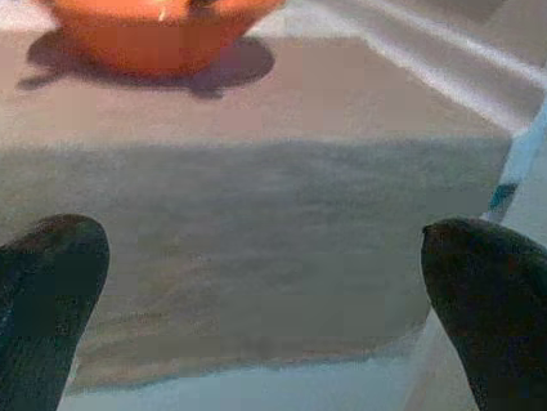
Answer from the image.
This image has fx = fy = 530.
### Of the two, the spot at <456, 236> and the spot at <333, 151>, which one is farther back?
spot at <333, 151>

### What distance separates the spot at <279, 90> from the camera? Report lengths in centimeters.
37.0

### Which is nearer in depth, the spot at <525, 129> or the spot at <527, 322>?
spot at <527, 322>

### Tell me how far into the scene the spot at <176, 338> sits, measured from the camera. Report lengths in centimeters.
37.9

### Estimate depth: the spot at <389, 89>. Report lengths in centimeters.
39.8

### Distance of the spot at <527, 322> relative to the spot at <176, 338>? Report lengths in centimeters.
33.1

